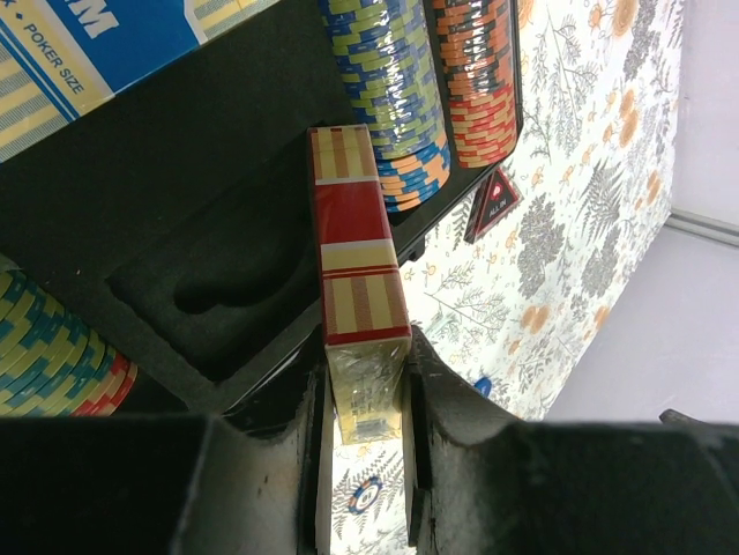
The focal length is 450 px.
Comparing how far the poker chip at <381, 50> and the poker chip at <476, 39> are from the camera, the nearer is the poker chip at <381, 50>.
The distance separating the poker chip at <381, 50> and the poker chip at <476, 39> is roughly 5.4 centimeters.
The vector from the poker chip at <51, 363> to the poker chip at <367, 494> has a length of 36.1 centimeters.
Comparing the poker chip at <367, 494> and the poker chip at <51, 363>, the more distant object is the poker chip at <367, 494>.
